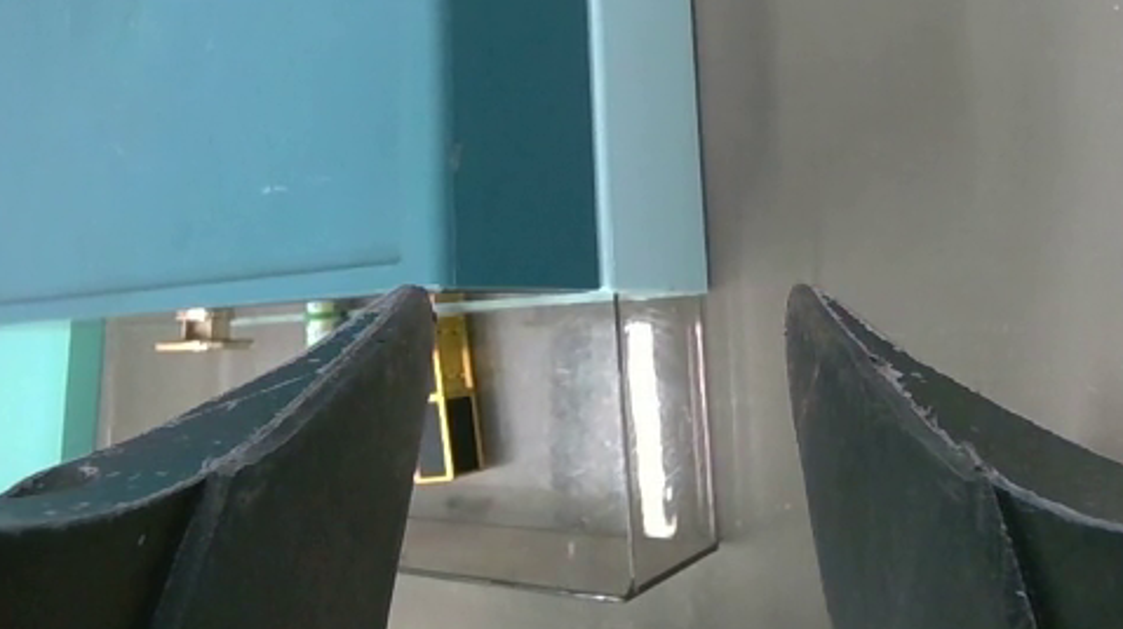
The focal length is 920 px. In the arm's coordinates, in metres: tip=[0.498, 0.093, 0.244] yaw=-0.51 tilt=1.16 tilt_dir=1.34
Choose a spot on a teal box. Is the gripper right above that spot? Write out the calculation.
Teal box: at (264, 19)
Spot straight below the gripper: (939, 342)
Offset right in the image ≈ -0.175 m
Offset up in the image ≈ 0.105 m
Image right, in the arm's axes = (cos(yaw), sin(yaw)) = (cos(-0.51), sin(-0.51)) = (0.873, -0.488)
Image up, in the arm's axes = (-sin(yaw), cos(yaw)) = (0.488, 0.873)
Move = offset right × image right + offset up × image up = -0.175 × (0.873, -0.488) + 0.105 × (0.488, 0.873) = (-0.102, 0.177) m
New position = tip + move = (0.498, 0.093) + (-0.102, 0.177) = (0.396, 0.270) m
Distance to move = √((-0.102)² + 0.177²) = 0.204 m
Lined up (within 0.02 m)? 0.204 ≥ 0.02, so no
